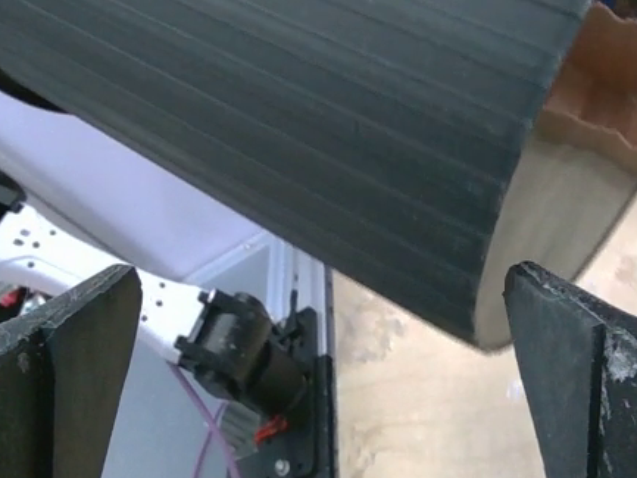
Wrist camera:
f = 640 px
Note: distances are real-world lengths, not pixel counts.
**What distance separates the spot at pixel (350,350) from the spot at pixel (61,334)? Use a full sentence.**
The spot at pixel (61,334) lies at a distance from the spot at pixel (350,350) of about 57.9 centimetres.

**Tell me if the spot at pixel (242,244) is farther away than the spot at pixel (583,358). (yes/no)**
yes

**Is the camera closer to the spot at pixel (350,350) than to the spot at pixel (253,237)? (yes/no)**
yes

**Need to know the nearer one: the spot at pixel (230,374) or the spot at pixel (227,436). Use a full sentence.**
Between the spot at pixel (230,374) and the spot at pixel (227,436), the one that comes first in depth is the spot at pixel (230,374).

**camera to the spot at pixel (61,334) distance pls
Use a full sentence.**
The estimated depth of the spot at pixel (61,334) from the camera is 10.6 centimetres.

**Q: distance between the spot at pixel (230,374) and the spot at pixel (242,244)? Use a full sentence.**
A straight line from the spot at pixel (230,374) to the spot at pixel (242,244) would be 37.3 centimetres long.

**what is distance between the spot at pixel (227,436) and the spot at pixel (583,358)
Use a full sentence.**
Measured point to point, the spot at pixel (227,436) and the spot at pixel (583,358) are 63.8 centimetres apart.

